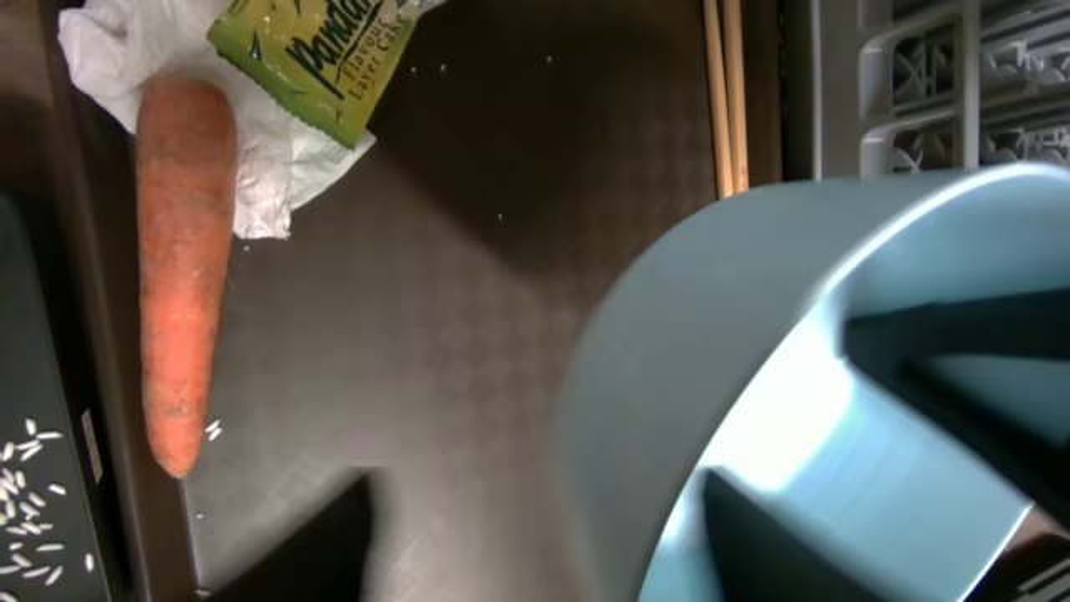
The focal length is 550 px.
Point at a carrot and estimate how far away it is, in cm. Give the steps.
Location: (188, 139)
Edges: (186, 79), (186, 474)
Size in pixels = 474 − 79 = 395 px
Real size ≈ 13.3 cm
Distance from the camera = focal length × real size ÷ size in pixels = 550 × 13.3 ÷ 395 = 18.5 cm
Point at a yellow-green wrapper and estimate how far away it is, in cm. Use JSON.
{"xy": [318, 49], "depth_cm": 19.2}
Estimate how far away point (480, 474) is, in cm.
24.5
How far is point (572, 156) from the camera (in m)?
0.250
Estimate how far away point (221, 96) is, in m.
0.176
